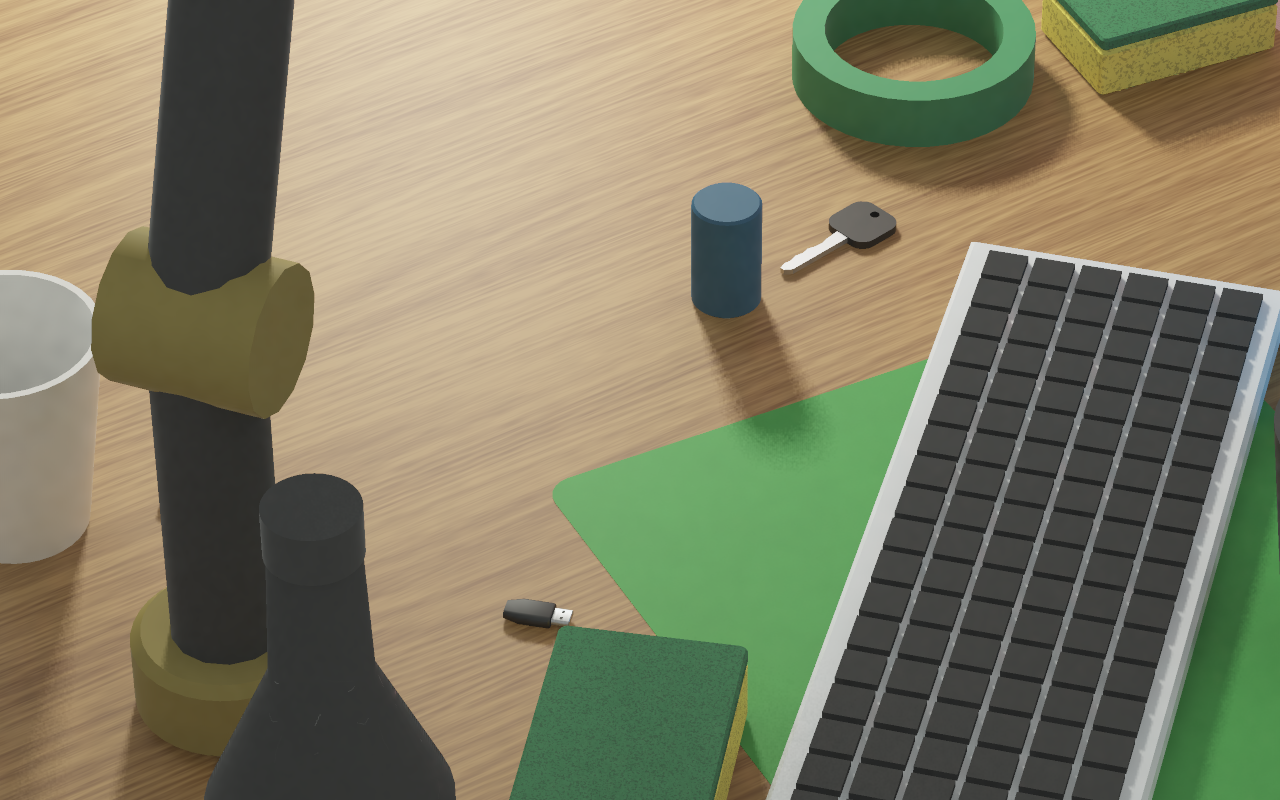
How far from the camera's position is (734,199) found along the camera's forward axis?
1.919 meters

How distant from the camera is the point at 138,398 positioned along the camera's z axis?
1902 millimetres

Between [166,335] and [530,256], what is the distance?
360 mm

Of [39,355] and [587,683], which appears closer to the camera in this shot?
[587,683]

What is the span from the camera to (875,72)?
2070 millimetres

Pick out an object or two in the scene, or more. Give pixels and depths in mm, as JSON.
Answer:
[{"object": "key", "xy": [850, 230], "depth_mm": 1977}]

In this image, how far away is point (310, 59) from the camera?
208.0cm

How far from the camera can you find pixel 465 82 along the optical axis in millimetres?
2066

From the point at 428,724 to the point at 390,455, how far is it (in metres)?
0.154

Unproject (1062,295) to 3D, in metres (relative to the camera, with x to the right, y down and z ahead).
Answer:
(0.168, -0.041, 1.921)

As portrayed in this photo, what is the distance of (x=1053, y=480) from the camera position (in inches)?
72.18

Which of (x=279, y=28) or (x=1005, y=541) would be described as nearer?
(x=279, y=28)

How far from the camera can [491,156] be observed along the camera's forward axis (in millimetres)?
2024

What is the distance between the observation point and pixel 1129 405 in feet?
6.132

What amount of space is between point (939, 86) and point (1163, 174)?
100 mm

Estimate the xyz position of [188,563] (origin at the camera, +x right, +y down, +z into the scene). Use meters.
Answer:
(-0.159, 0.058, 1.703)

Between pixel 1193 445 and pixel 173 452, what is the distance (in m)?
0.412
